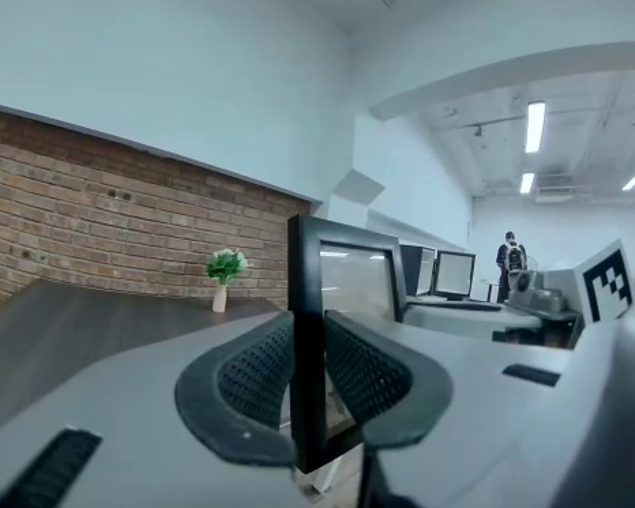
Q: Find the depth of the surface at [414, 67].
A: approximately 92.1 cm
Q: What's the depth to the surface at [280, 121]?
A: approximately 101.5 cm
Q: Find the distance between the surface at [390, 169] and the camera.
A: approximately 178.8 cm
Q: How far does the camera sit from the surface at [376, 131]?
A: approximately 128.3 cm
Q: More than 30 cm between the camera and the surface at [158, 136]? (Y/N)
A: Y
Q: Give the depth of the surface at [277, 98] relative to the camera.
A: approximately 97.4 cm
